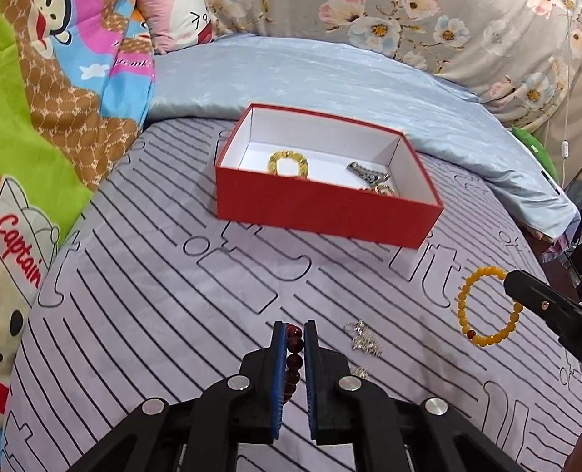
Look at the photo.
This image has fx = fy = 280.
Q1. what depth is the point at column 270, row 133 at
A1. ~39.8 centimeters

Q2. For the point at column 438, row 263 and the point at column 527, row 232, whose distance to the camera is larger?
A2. the point at column 527, row 232

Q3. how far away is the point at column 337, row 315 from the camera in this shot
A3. ~23.1 centimeters

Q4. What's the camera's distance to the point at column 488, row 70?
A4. ~86.0 centimeters

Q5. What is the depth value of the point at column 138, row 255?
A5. ~23.7 centimeters

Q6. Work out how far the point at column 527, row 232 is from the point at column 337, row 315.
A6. ~65.7 centimeters

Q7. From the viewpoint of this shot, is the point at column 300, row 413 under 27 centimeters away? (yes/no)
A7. yes

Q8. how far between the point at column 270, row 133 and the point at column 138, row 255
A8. ~26.0 centimeters

